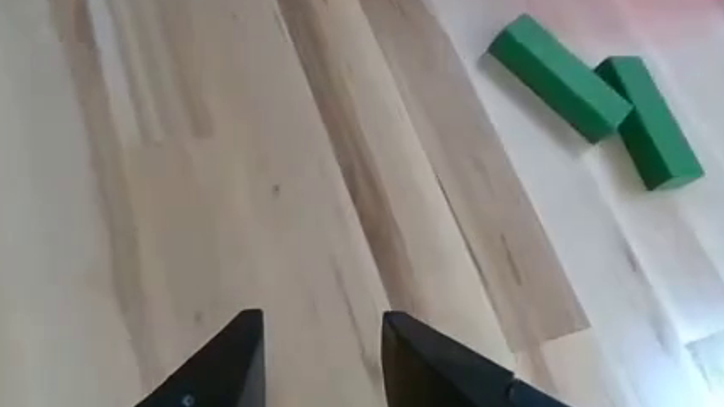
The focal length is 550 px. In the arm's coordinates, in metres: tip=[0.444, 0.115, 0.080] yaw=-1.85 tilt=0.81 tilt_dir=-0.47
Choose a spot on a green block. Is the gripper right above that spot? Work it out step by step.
Green block: at (528, 49)
Where the gripper would land: (263, 400)
Offset right in the image ≈ 0.130 m
Offset up in the image ≈ 0.172 m
Image right, in the arm's axes = (cos(yaw), sin(yaw)) = (cos(-1.85), sin(-1.85)) = (-0.276, -0.961)
Image up, in the arm's axes = (-sin(yaw), cos(yaw)) = (0.961, -0.276)
Move = offset right · image right + offset up · image up = 0.130 · (-0.276, -0.961) + 0.172 · (0.961, -0.276) = (0.129, -0.172) m
Goal = tip + move = (0.444, 0.115) + (0.129, -0.172) = (0.573, -0.057) m
Distance to move = √(0.129² + (-0.172)²) = 0.215 m
Lined up (within 0.02 m)? 0.215 ≥ 0.02, so no
